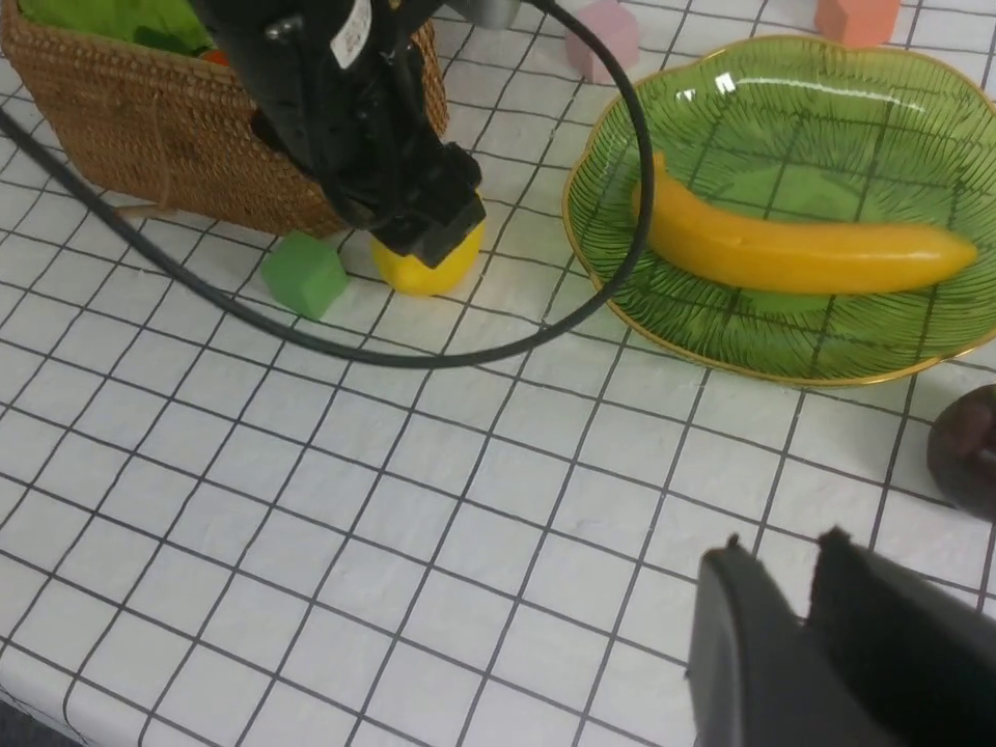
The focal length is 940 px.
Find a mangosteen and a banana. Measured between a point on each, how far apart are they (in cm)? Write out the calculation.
Mangosteen: at (992, 454), depth ≈ 41.3 cm
Banana: at (748, 252), depth ≈ 50.2 cm
Difference in the image plane ≈ 12.6 cm
Depth difference = 50.2 - 41.3 = 8.9 cm
Total distance = sqrt(difference in the image plane^2 + depth difference^2) = sqrt(12.6^2 + 8.9^2) = 15.4 cm
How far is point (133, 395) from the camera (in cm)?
58.4
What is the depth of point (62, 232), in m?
0.678
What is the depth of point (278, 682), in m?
0.469
